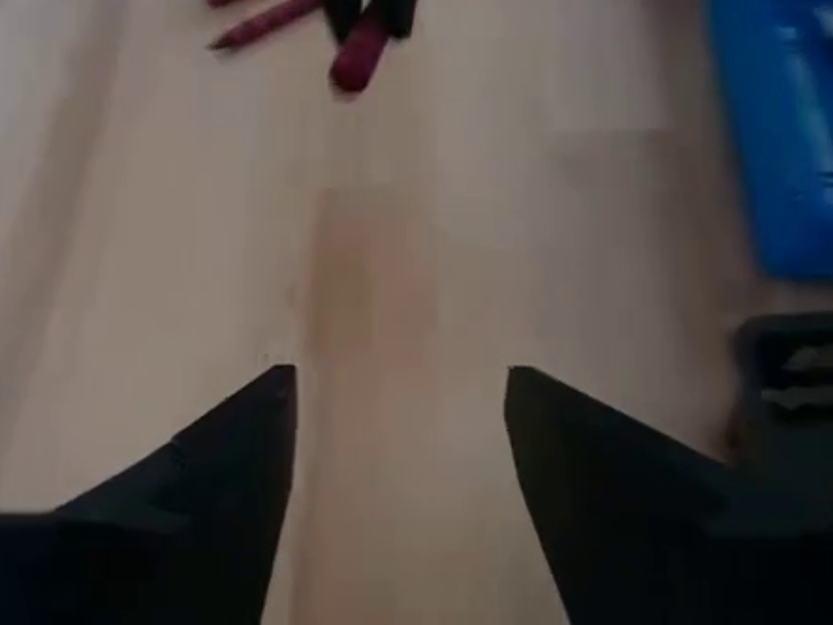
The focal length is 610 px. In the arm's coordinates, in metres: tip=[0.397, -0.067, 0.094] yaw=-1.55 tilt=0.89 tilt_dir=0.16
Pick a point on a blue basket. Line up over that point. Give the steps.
Blue basket: pixel (822, 221)
Where the gripper would land: (435, 502)
Error right in the picture ~ 0.103 m
Error up in the picture ~ 0.053 m
Picture right, in the arm's axes = (cos(yaw), sin(yaw)) = (cos(-1.55), sin(-1.55)) = (0.021, -1.000)
Picture up, in the arm's axes = (-sin(yaw), cos(yaw)) = (1.000, 0.021)
Move = error right * picture right + error up * picture up = 0.103 * (0.021, -1.000) + 0.053 * (1.000, 0.021) = (0.055, -0.102) m
Target = tip + move = (0.397, -0.067) + (0.055, -0.102) = (0.452, -0.169) m
Distance to move = sqrt(0.055**2 + (-0.102)**2) = 0.116 m
Lined up already (within 0.02 m)? 0.116 >= 0.02, so no
